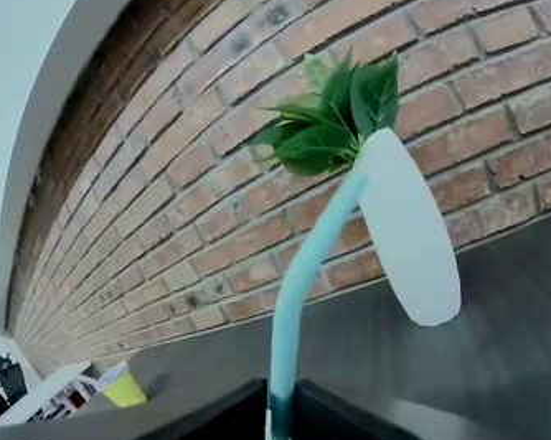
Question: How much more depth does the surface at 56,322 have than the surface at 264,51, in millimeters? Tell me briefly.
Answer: Just about 646 mm.

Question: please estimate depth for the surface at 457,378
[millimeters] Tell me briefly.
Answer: Somewhere near 154 mm.

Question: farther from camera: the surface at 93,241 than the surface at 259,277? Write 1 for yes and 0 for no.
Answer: 1

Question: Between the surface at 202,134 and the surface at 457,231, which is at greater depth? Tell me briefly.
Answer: The surface at 202,134.

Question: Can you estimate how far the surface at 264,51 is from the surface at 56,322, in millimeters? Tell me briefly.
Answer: Close to 1540 mm.

